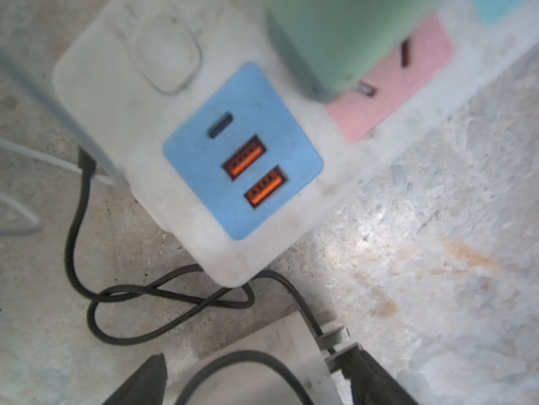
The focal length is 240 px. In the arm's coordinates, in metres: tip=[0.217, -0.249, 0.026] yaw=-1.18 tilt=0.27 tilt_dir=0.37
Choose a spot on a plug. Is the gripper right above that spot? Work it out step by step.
Plug: pixel (241, 153)
Going straight down, the gripper lands at: (252, 332)
Error right in the picture ≈ -0.003 m
Error up in the picture ≈ 0.074 m
Picture right, in the arm's axes = (cos(yaw), sin(yaw)) = (cos(-1.18), sin(-1.18)) = (0.381, -0.925)
Picture up, in the arm's axes = (-sin(yaw), cos(yaw)) = (0.925, 0.381)
Move = error right * picture right + error up * picture up = -0.003 * (0.381, -0.925) + 0.074 * (0.925, 0.381) = (0.067, 0.031) m
Goal = tip + move = (0.217, -0.249) + (0.067, 0.031) = (0.284, -0.218) m
Length of the move = sqrt(0.067^2 + 0.031^2) = 0.074 m
Lined up (within 0.02 m)? 0.074 >= 0.02, so no
